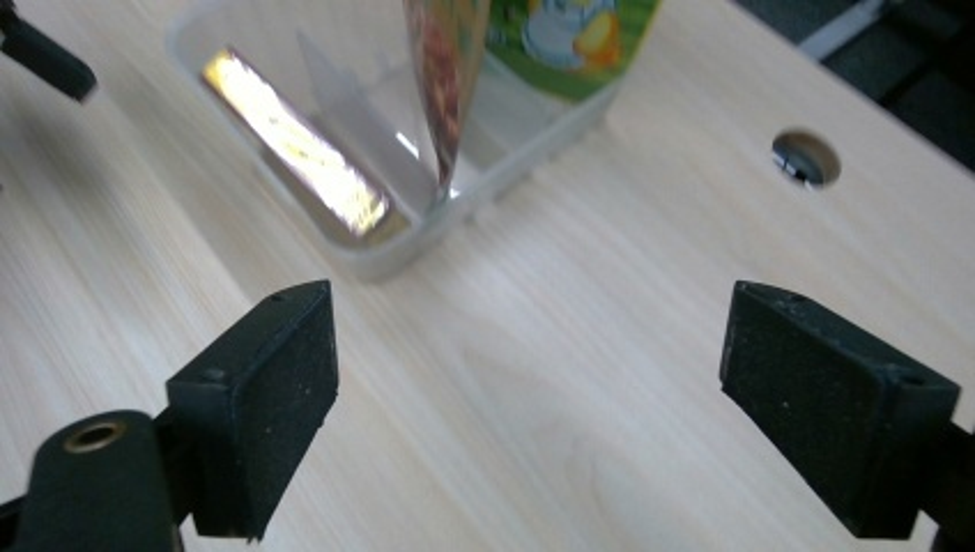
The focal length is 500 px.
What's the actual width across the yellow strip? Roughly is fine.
2 cm

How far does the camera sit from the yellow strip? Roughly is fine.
24 cm

